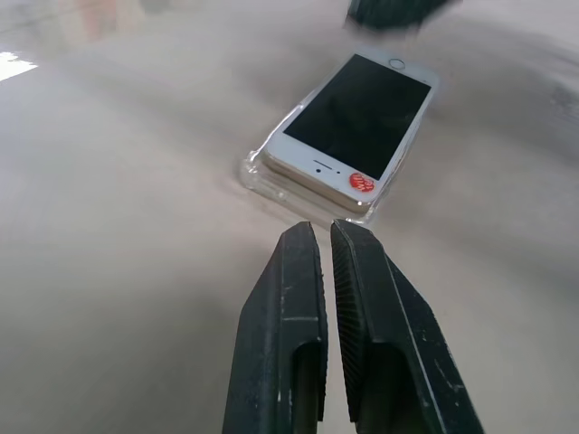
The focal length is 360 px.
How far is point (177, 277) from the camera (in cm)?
11.1
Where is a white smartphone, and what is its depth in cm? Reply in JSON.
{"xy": [356, 123], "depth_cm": 17.7}
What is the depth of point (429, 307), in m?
0.066
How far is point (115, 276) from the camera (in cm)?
10.8
